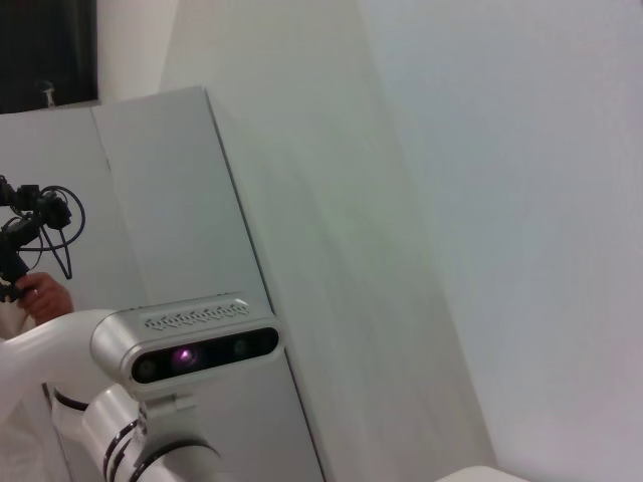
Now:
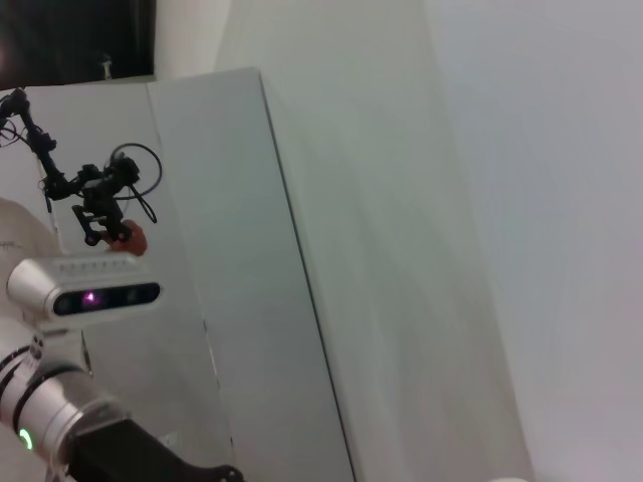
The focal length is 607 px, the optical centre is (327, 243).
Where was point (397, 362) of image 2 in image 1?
[361, 367]
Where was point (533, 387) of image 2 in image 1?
[490, 377]
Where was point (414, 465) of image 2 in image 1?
[384, 468]
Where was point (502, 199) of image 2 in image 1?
[447, 199]
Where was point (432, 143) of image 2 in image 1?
[379, 150]
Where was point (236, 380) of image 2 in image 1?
[202, 400]
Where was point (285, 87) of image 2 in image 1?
[232, 105]
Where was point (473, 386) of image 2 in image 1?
[435, 384]
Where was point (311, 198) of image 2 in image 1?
[266, 212]
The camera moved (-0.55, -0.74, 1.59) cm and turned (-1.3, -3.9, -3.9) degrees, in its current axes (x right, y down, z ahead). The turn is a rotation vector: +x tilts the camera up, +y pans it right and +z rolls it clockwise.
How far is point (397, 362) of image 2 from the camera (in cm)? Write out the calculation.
Same point in image 1: (361, 367)
Lens distortion: small
Corrected for the turn = (361, 367) rotated by (1.3, 3.9, 3.9) degrees = (394, 357)
Parallax in y = 357 - 362 = -5 px, too small to triangulate
Depth by eye ≈ 132.6 cm
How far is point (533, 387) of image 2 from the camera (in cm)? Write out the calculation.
Same point in image 1: (490, 377)
Lens distortion: small
Corrected for the turn = (490, 377) rotated by (1.3, 3.9, 3.9) degrees = (525, 378)
Parallax in y = 378 - 387 = -9 px, too small to triangulate
Depth by eye ≈ 73.9 cm
